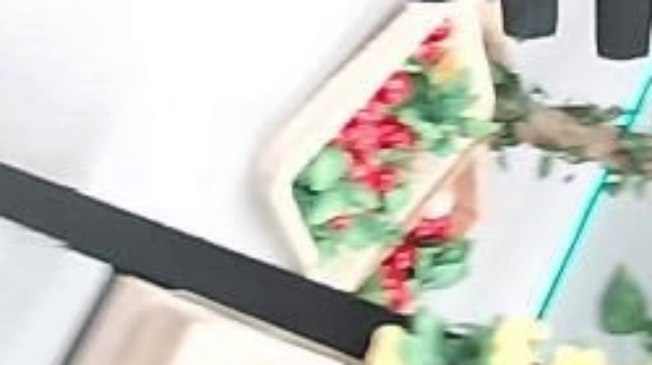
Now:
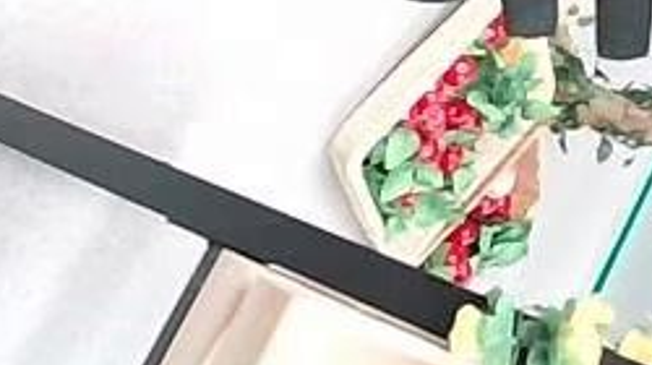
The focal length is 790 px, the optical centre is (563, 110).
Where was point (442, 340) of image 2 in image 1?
[359, 362]
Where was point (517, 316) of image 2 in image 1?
[442, 335]
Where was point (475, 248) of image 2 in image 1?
[412, 271]
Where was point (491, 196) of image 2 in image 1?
[429, 217]
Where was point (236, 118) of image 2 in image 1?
[152, 139]
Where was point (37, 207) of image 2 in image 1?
out of view
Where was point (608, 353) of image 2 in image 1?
out of view
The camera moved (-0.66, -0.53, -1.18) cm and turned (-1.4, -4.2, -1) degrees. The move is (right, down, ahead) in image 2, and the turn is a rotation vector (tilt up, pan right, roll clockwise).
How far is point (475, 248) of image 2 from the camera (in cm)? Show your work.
Match in image 1: (412, 271)
Lens distortion: small
With the camera's turn undone = (412, 271) rotated by (1.4, 4.2, 1) degrees = (469, 247)
Parallax in x = 469 − 475 = -6 px, too small to triangulate
Depth by eye ≈ 158.4 cm
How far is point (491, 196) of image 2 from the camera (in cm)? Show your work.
Match in image 1: (429, 217)
Lens distortion: small
With the camera's turn undone = (429, 217) rotated by (1.4, 4.2, 1) degrees = (487, 195)
Parallax in x = 487 − 491 = -4 px, too small to triangulate
Depth by eye ≈ 160.9 cm
